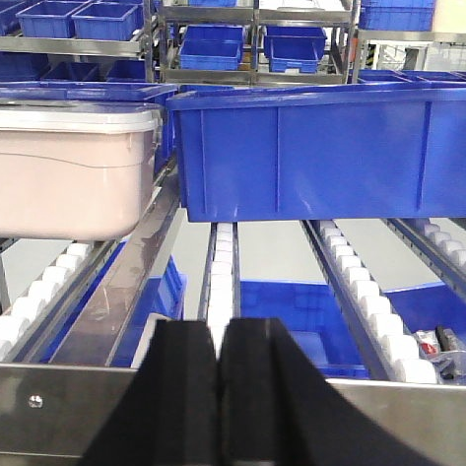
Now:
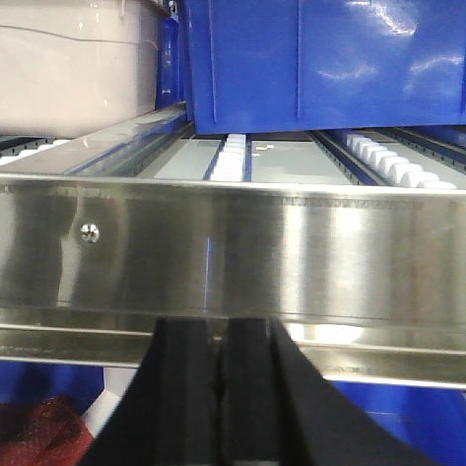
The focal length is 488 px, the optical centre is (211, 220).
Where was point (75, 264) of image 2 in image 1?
hidden
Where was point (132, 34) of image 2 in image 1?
[138, 157]
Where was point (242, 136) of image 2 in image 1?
[230, 226]
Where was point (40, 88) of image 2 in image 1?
[57, 204]
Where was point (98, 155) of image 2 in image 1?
[123, 319]
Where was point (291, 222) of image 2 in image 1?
hidden
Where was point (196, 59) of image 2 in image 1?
[189, 162]
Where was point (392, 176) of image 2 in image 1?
[356, 292]
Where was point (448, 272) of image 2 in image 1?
hidden
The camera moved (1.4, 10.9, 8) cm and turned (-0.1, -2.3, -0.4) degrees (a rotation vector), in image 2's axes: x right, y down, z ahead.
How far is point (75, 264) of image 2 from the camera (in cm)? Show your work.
Match in image 1: hidden, so can't triangulate
Depth by eye ≈ 23.0 cm
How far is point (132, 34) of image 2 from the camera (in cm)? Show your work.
Match in image 1: (138, 157)
Lens distortion: small
With the camera's turn undone = (138, 157) rotated by (0.1, 2.3, 0.4) degrees = (158, 156)
Parallax in y = 156 - 34 = 122 px
Pixels from centre = 156 - 220 = -64 px
Depth = (focal length * move down - pixels from centre * move ahead) / parallax = (488 * 10.9 - (-64) * 8) / 122 = (5319.2 - (-512)) / 122 = 5831.2 / 122 = 47.8 cm
